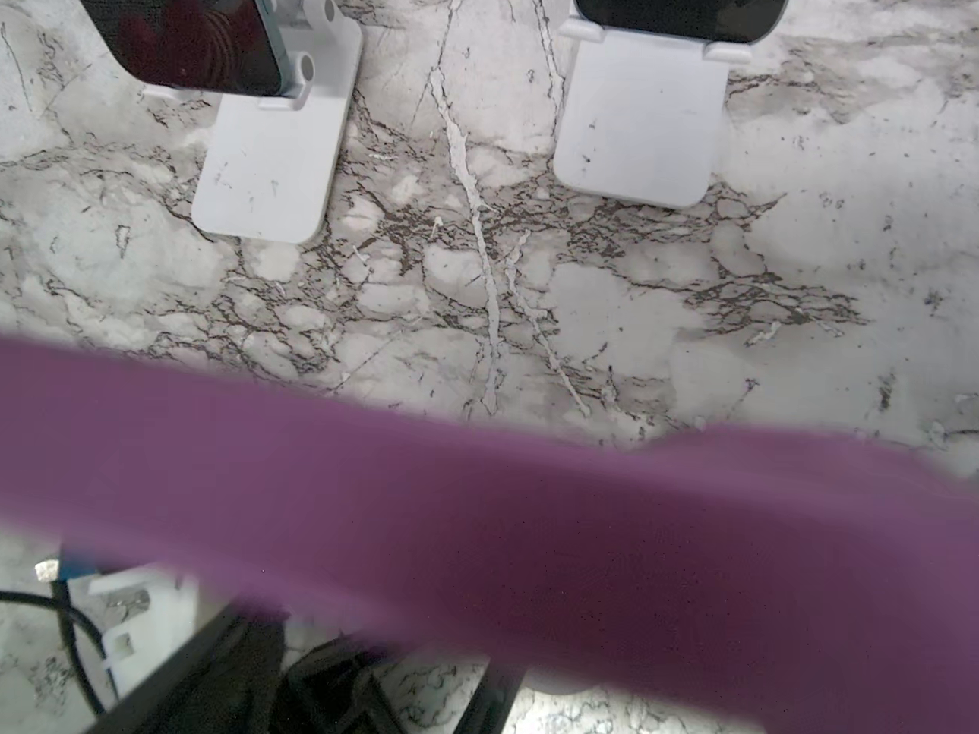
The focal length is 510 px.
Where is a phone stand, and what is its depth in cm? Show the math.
Location: (636, 150)
Endpoints: (566, 98), (719, 129)
Apparent span = √((719 - 566)² + (129 - 98)²) = 156 px
Physical span ≈ 6.9 cm
Distance from the camera = focal length · physical span / apparent span = 510 · 6.9 / 156 = 22.6 cm
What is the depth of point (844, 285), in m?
0.21
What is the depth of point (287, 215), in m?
0.24
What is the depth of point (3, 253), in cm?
26.7
